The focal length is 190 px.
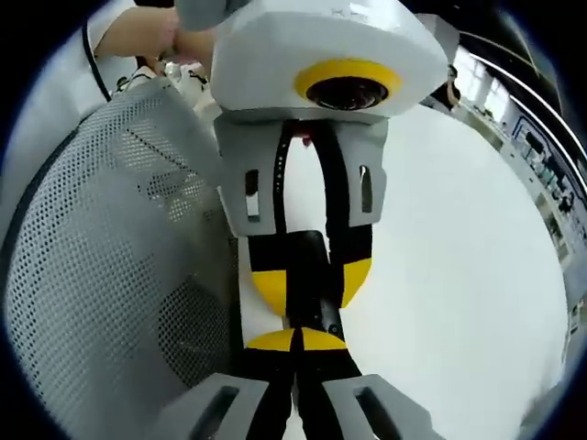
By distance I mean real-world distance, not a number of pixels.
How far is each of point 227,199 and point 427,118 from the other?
0.70 m

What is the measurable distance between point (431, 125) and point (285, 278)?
636mm

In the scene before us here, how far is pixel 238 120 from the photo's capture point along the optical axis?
0.08 metres

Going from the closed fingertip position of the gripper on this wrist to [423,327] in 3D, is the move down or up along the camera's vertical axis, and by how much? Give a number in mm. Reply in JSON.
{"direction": "down", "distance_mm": 36}

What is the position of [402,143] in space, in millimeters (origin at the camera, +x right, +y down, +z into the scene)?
(214, -180, 312)

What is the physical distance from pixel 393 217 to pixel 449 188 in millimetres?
170

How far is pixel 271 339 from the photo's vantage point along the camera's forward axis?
3.53 inches

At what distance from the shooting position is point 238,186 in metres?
0.10

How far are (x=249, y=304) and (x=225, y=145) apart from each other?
0.13 meters

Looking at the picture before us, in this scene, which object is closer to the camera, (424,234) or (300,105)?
(300,105)

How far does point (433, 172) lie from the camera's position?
0.882ft

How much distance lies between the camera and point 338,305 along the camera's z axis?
148mm

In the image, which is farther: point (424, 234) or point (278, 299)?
point (424, 234)

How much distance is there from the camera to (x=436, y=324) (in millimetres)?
141

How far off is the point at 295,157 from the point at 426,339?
0.28 metres

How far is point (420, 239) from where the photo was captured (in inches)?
7.62

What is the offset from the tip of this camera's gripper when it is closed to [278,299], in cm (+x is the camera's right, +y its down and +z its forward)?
(-2.3, -0.7, 0.8)

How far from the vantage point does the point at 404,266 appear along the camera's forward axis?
17.6 cm

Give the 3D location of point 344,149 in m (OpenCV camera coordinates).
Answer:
(0.027, -0.045, 0.095)

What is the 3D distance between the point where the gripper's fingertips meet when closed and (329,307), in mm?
26

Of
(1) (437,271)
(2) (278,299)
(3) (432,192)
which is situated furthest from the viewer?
(3) (432,192)

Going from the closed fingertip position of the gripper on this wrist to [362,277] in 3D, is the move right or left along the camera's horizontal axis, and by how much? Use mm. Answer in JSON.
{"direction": "right", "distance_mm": 38}

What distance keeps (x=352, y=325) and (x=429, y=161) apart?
334 mm

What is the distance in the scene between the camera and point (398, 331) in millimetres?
141

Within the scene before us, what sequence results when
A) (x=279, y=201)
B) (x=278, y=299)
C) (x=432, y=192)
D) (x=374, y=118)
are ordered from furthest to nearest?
(x=432, y=192) > (x=278, y=299) > (x=279, y=201) > (x=374, y=118)

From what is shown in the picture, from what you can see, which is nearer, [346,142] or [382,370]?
[346,142]

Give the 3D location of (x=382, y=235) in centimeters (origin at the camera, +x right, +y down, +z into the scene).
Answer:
(9.6, 0.2, 19.5)
